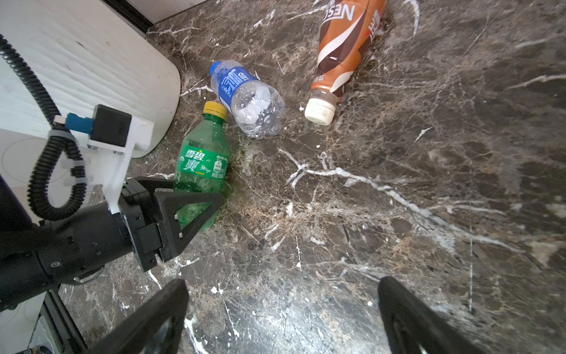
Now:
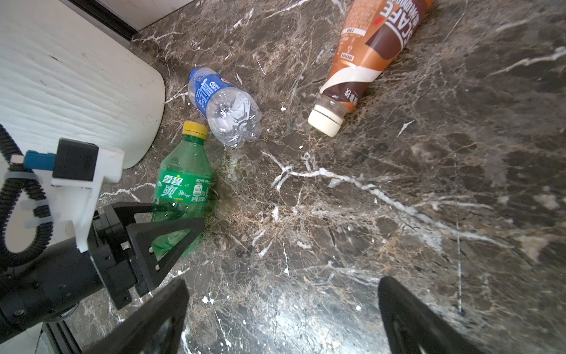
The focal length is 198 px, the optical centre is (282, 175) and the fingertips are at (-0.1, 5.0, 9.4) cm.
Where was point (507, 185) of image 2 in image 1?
[521, 193]
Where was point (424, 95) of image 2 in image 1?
[443, 103]
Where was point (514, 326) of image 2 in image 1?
[522, 326]
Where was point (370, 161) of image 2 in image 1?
[387, 163]
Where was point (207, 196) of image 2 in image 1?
[225, 176]
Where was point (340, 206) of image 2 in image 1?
[355, 205]
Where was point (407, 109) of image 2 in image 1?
[426, 116]
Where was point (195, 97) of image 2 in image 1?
[220, 86]
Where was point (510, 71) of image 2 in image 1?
[527, 86]
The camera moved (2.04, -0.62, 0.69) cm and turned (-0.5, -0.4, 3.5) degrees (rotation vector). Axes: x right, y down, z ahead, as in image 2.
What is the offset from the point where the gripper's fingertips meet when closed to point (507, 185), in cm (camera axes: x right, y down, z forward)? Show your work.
In image 1: (521, 193)
Lens distortion: small
Without the rotation = (521, 193) rotated by (0.5, 0.4, -3.5) degrees = (525, 177)
Shift in x = 525 - 507 = 18 px
Pixels from centre = 525 - 282 = 243 px
Depth = (focal length · move right - pixels from centre · move ahead) / shift = (198 · 2.04 - 243 · 0.69) / 18 = (403.92 - 167.67) / 18 = 236.25 / 18 = 13.1 cm
Right of the camera = (x - centre x) · depth / focal length = (507 - 282) · 13.1 / 198 = 14.9 cm
Down from the camera = (y - centre y) · depth / focal length = (185 - 175) · 13.1 / 198 = 0.7 cm
Offset = (right, down, depth) - fingertips = (14.9, 0.7, 13.1) - (-0.1, 5.0, 9.4) = (15.0, -4.3, 3.7) cm
Would closing now pinch that exact spot? no
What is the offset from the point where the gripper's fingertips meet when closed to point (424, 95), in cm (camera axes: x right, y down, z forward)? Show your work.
In image 1: (443, 103)
Lens distortion: small
Without the rotation = (443, 103) rotated by (0.5, 0.4, -3.5) degrees = (441, 91)
Shift in x = 441 - 424 = 17 px
Pixels from centre = 441 - 282 = 159 px
Depth = (focal length · move right - pixels from centre · move ahead) / shift = (198 · 2.04 - 159 · 0.69) / 17 = (403.92 - 109.71) / 17 = 294.21 / 17 = 17.3 cm
Right of the camera ≈ 12.4 cm
Down from the camera ≈ -6.6 cm
Offset = (right, down, depth) - fingertips = (12.4, -6.6, 17.3) - (-0.1, 5.0, 9.4) = (12.5, -11.6, 7.9) cm
Would closing now pinch that exact spot? no
